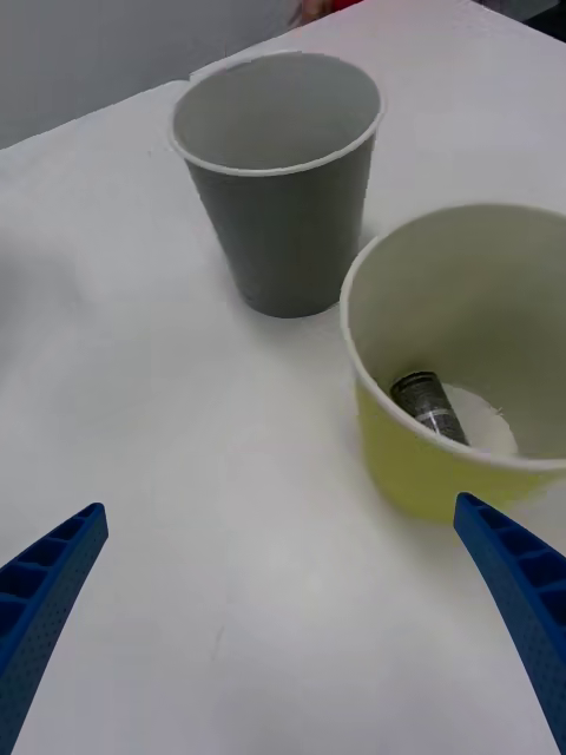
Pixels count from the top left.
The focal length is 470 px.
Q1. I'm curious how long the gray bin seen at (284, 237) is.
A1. 26.6 cm

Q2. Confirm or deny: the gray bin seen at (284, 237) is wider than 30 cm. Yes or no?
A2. No

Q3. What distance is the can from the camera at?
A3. 44.0 cm

